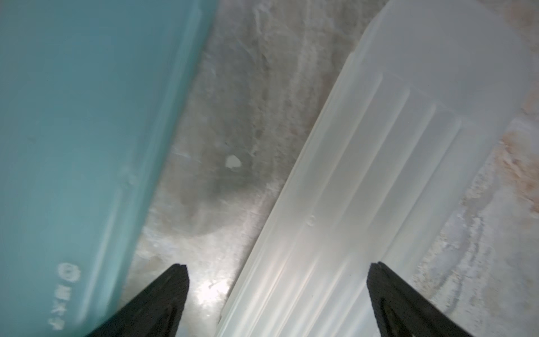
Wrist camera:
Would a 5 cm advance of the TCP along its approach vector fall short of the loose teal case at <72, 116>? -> No.
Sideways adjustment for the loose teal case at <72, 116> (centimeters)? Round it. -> Approximately 10 cm left.
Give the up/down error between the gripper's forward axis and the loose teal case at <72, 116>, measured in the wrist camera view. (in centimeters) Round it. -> Move 7 cm up.
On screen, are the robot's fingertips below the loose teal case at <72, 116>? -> Yes.
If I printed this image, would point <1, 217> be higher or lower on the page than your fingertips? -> Point <1, 217> is higher in the image.
